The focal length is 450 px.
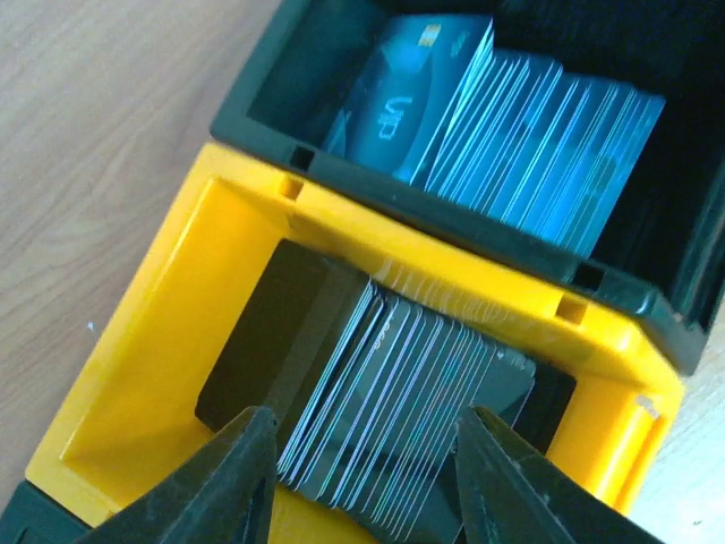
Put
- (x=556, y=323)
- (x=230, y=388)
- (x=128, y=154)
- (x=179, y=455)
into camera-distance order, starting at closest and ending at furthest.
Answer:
1. (x=556, y=323)
2. (x=179, y=455)
3. (x=230, y=388)
4. (x=128, y=154)

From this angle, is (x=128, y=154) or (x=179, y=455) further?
(x=128, y=154)

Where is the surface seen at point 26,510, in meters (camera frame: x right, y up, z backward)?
(-0.101, -0.072, -0.133)

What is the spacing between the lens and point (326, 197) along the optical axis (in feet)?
0.437

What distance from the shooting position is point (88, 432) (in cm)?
13.8

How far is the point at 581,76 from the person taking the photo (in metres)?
0.185

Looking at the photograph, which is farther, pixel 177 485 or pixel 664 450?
pixel 664 450

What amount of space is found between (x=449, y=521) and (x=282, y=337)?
0.098 meters

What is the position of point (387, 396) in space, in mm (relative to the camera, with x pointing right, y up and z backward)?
(12, -49, -176)

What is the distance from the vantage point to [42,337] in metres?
0.230

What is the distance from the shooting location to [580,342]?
12.4 centimetres

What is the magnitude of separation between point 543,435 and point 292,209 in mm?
122

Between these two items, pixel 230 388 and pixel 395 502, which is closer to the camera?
pixel 395 502

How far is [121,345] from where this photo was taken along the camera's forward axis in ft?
0.454

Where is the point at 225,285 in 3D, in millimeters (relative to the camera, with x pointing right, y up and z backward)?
(-53, -5, -175)

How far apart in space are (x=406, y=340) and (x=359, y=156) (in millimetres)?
80

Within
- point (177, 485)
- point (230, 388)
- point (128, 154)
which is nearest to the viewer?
point (177, 485)

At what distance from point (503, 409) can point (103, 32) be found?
0.291 metres

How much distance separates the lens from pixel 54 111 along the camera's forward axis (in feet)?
0.820

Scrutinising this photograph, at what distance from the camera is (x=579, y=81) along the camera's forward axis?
0.184 m

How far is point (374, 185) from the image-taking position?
13.0 cm

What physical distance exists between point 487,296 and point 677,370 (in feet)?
0.241

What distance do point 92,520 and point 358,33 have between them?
0.201 metres
